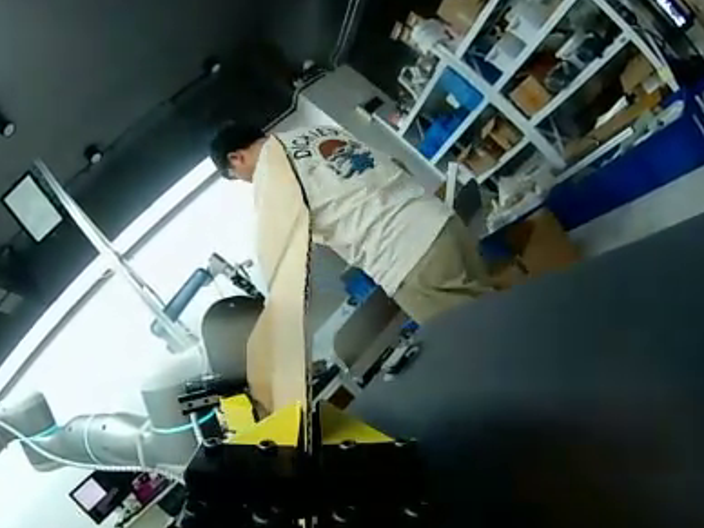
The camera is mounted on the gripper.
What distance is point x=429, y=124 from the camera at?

351 centimeters.

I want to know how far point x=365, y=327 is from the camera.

185 centimeters.

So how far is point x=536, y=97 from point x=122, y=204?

355 centimeters.

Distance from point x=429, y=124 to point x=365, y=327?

245 centimeters.

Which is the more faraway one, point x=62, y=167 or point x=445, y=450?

Point x=62, y=167.

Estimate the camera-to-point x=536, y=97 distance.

222 centimeters.

